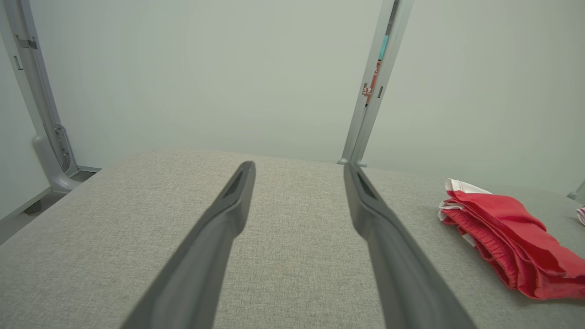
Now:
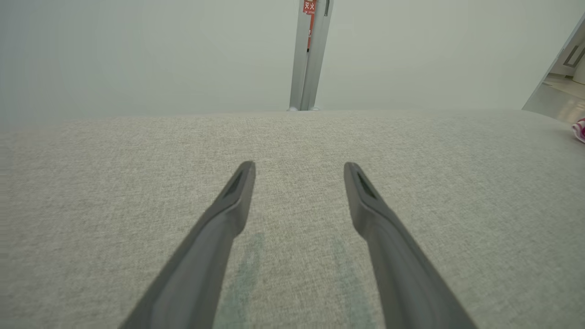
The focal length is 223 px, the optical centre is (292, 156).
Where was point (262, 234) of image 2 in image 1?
[319, 224]
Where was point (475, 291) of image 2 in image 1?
hidden
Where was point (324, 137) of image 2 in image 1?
hidden
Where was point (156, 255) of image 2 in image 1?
[276, 221]
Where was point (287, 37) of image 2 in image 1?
[347, 109]
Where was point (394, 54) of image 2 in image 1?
[435, 128]
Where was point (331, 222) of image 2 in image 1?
[353, 227]
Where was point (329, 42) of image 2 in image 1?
[380, 115]
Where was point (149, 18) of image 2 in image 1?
[258, 90]
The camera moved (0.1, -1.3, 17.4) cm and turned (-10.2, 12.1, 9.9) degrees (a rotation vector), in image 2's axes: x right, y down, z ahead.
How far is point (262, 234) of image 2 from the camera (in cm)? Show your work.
Match in image 1: (319, 224)
Lens distortion: small
Without the rotation = (319, 224) rotated by (10.2, -12.1, -9.9) degrees = (279, 181)
Disparity in y = 181 − 234 = -53 px
Pixels from centre = 181 − 156 = 25 px
Depth = (focal length × move down − pixels from centre × move ahead) ÷ disparity = (223 × (-1.3) − 25 × 17.4) ÷ (-53) = (-289.9 − 435) ÷ (-53) = -724.9 ÷ (-53) = 13.7 cm
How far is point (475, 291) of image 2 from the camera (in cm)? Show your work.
Match in image 1: hidden, so can't triangulate
Depth by eye ≈ 11.7 cm
